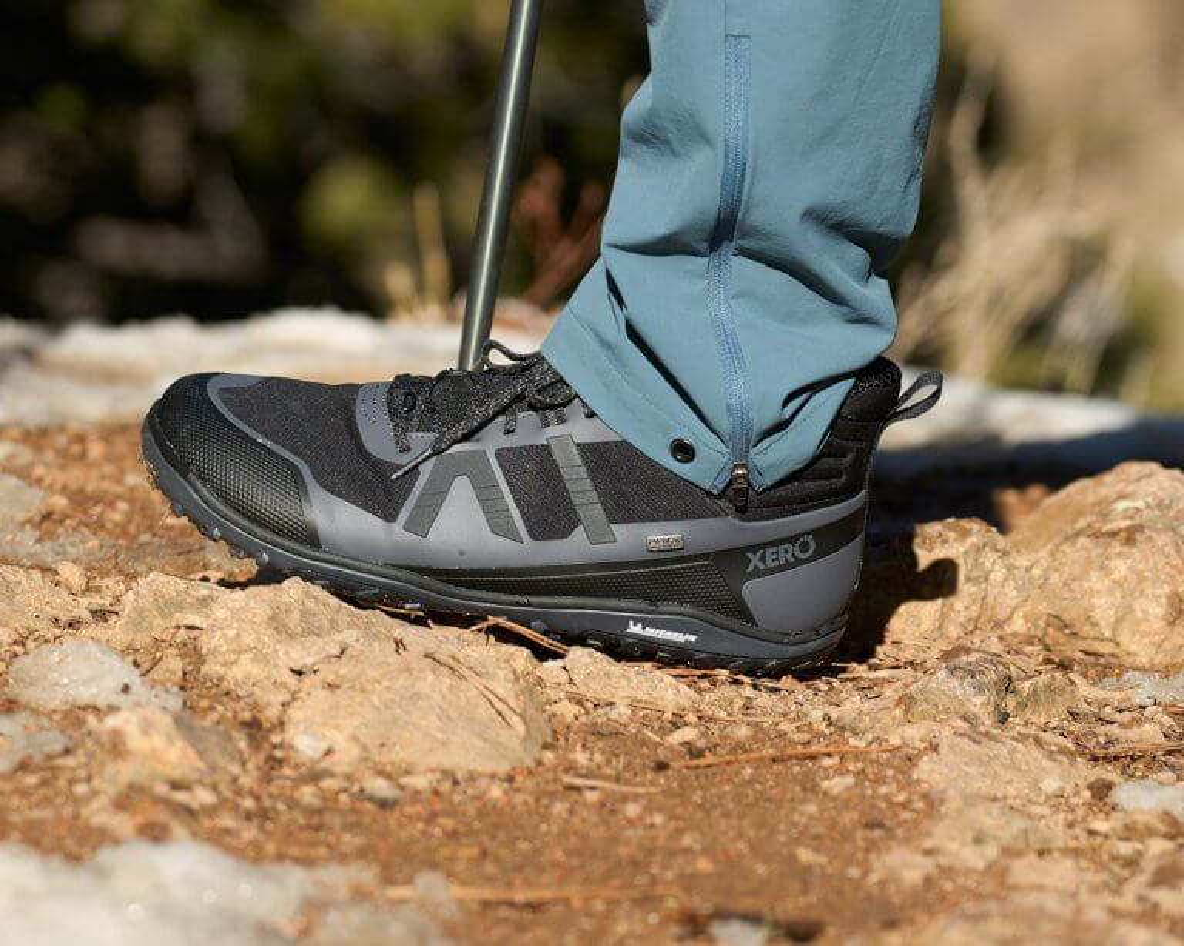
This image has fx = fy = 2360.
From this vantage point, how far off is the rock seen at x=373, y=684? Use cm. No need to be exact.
Around 89 cm
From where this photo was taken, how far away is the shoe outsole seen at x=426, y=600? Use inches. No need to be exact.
Around 38 in
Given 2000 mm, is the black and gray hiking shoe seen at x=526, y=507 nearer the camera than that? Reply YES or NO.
YES
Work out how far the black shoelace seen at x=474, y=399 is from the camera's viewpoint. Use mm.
Around 969 mm
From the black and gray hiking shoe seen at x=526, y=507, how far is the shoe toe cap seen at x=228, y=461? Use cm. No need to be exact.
Around 12 cm
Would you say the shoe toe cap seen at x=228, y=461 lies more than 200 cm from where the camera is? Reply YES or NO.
NO
